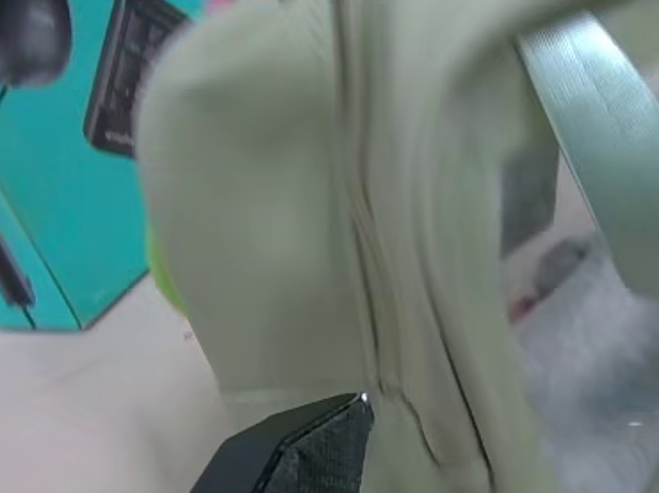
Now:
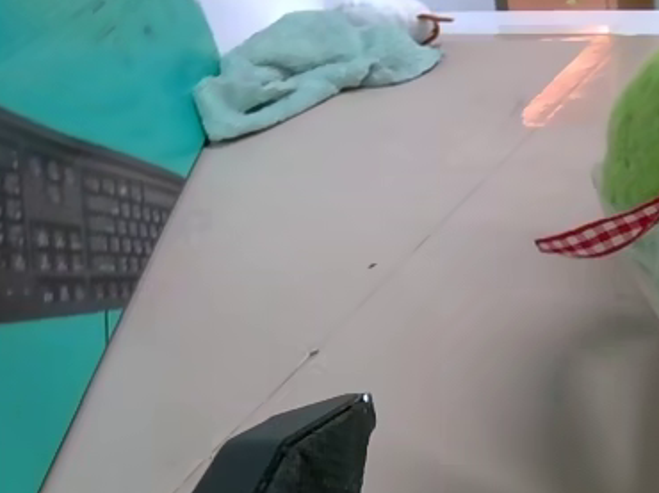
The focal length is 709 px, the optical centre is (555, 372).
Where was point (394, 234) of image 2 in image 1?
hidden
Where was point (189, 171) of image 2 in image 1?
hidden
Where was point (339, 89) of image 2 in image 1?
hidden
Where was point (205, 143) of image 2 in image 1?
hidden
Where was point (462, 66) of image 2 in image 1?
hidden
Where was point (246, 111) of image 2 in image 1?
hidden
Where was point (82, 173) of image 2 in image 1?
hidden
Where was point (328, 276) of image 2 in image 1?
hidden
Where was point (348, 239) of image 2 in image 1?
hidden
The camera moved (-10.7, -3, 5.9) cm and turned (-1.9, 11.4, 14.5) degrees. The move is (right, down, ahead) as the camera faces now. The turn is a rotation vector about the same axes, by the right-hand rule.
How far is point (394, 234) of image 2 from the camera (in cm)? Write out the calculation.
Same point in image 1: hidden, so can't triangulate
Depth by eye ≈ 37.1 cm
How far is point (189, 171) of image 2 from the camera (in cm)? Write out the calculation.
Same point in image 1: hidden, so can't triangulate
Depth by eye ≈ 45.7 cm
